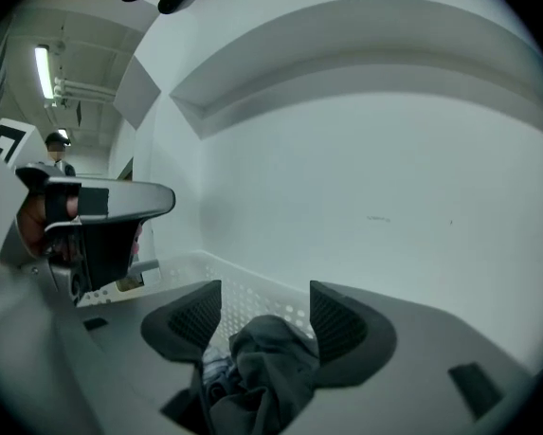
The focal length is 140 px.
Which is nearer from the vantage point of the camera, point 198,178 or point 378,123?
point 378,123

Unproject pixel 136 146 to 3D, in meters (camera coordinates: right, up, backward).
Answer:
(-0.641, 0.343, -0.474)

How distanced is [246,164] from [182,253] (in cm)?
38.3

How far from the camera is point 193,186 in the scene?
18.93 inches

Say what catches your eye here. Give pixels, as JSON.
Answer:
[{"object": "ledge", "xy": [359, 59]}, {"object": "dark laundry", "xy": [264, 372]}]

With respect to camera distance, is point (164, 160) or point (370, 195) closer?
point (370, 195)

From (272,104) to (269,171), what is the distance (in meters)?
0.185

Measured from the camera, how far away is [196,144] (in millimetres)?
468

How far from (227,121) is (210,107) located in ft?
0.464

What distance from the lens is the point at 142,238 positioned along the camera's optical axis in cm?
48.1

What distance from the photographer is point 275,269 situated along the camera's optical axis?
1.230 ft

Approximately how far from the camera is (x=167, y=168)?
0.386m

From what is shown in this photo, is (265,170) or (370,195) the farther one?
(265,170)

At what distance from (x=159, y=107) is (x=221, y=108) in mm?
215

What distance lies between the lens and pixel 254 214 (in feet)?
1.277

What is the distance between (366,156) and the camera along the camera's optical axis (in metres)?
0.244

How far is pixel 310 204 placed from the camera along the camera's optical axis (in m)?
0.312

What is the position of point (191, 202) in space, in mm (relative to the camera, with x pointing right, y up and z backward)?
(-294, 56, -480)
